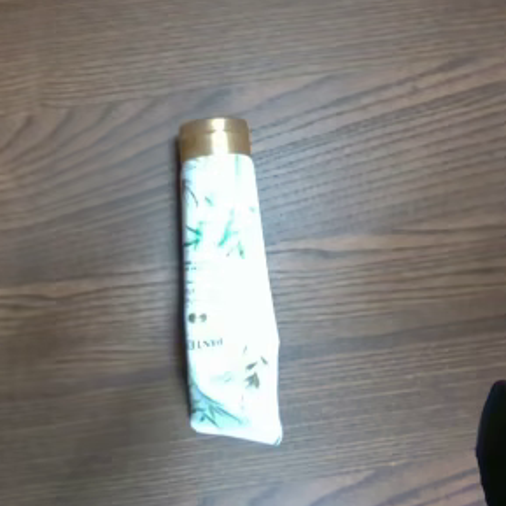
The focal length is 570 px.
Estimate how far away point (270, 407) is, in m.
0.35
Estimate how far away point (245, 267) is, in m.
0.36
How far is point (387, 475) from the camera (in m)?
0.39
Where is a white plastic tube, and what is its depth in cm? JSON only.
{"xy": [228, 298], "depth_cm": 35.6}
